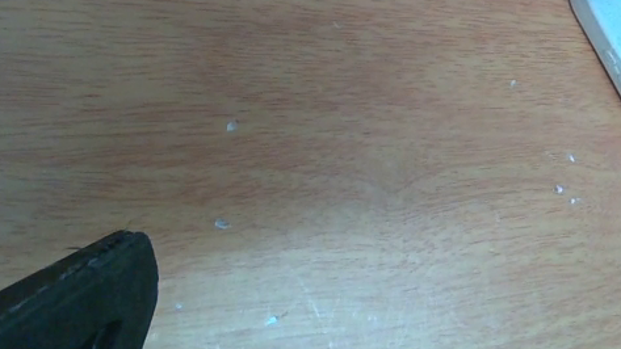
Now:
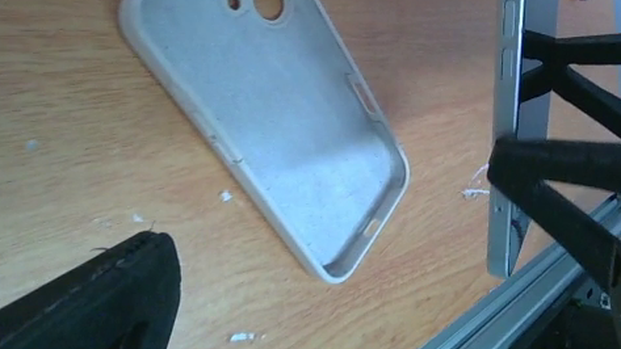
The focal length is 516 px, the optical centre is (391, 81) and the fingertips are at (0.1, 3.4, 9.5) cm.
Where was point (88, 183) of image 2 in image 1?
[543, 120]
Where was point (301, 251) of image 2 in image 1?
out of view
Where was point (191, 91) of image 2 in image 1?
out of view
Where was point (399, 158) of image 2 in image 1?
out of view
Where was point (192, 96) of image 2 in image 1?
out of view
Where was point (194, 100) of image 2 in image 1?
out of view
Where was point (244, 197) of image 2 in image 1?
out of view
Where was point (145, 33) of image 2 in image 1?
[591, 5]
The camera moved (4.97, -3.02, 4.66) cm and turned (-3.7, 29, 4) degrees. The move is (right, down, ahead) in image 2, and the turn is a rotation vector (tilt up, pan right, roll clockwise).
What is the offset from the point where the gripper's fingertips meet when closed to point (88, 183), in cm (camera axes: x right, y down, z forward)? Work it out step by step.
In image 1: (543, 120)
Lens distortion: small
Without the rotation = (543, 120) rotated by (3.7, -29, -4) degrees = (277, 84)
Disparity in x = 277 − 88 = 189 px
Pixels from centre = 277 − 391 = -114 px
Depth = (focal length × move right − pixels from centre × move ahead) ÷ disparity = (516 × 4.97 − (-114) × 4.66) ÷ 189 = (2564.52 − (-531.24)) ÷ 189 = 3095.76 ÷ 189 = 16.4 cm
Right of the camera ≈ -9.8 cm
Down from the camera ≈ 3.3 cm
From the fingertips = (right, down, depth) − fingertips = (-9.8, 3.3, 16.4) − (0.1, 3.4, 9.5) = (-9.9, -0.1, 6.9) cm
Between the fingers? no
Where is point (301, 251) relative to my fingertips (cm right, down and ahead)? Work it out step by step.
In image 1: out of view, so can't triangulate
Depth ≈ 21.3 cm
Right of the camera = (x − centre x) × depth ÷ focal length = (301 − 391) × 21.3 ÷ 516 = -3.7 cm
Down from the camera = (y − centre y) × depth ÷ focal length = (251 − 81) × 21.3 ÷ 516 = 7.0 cm
From the fingertips = (right, down, depth) − fingertips = (-3.7, 7.0, 21.3) − (0.1, 3.4, 9.5) = (-3.8, 3.6, 11.8) cm
Between the fingers? no
